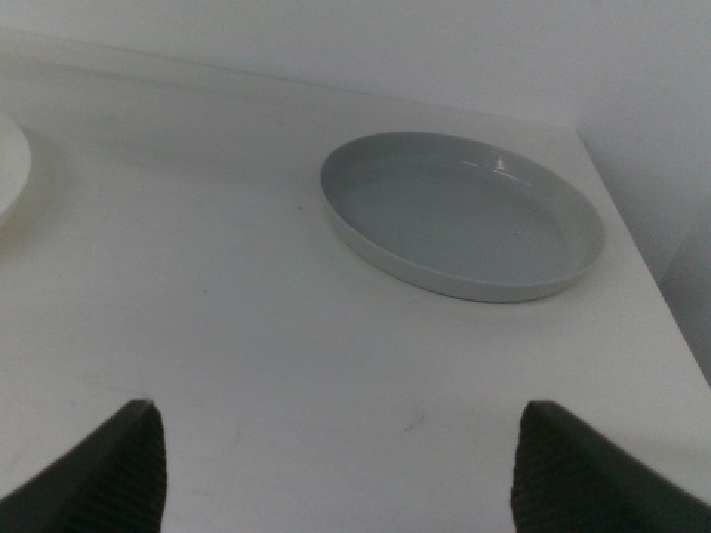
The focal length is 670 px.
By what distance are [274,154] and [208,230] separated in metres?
0.11

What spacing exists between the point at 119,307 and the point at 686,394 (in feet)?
0.94

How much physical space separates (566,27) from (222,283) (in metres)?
0.40

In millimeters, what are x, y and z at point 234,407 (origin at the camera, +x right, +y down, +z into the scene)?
(-52, 61, 286)

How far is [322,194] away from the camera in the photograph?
41.7 centimetres

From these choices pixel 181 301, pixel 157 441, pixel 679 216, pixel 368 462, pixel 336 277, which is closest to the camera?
pixel 157 441

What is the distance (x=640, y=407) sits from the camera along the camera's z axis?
1.104 ft

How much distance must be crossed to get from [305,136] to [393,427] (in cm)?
28.9

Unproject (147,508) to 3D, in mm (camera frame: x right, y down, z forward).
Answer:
(-33, 38, 103)

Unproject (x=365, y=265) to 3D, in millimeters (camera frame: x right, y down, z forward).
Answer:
(6, 0, 393)

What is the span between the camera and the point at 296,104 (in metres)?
0.57

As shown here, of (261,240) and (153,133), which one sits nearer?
(261,240)

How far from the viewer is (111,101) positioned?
511mm

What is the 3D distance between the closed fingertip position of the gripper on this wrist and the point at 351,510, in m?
0.15

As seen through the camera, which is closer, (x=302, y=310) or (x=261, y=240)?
(x=302, y=310)

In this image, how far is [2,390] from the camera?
269mm

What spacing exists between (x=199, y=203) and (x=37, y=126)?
145mm

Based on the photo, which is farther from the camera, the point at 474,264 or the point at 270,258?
the point at 474,264

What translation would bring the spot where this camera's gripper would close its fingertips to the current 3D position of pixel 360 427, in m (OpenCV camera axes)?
(0.005, 0.037, 0.172)

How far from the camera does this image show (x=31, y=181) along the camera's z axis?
0.40m

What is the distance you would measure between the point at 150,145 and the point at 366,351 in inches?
9.31

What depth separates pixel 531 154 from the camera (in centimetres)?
56.7

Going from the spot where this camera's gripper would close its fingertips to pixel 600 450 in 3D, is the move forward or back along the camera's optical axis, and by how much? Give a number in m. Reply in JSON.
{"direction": "back", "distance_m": 0.020}

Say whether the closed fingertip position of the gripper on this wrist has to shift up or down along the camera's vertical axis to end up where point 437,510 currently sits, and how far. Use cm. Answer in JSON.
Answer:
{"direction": "down", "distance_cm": 6.2}

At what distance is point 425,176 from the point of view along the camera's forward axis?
0.49 metres

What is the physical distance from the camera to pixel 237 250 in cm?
38.1

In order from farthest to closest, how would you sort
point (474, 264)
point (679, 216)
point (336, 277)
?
1. point (679, 216)
2. point (474, 264)
3. point (336, 277)
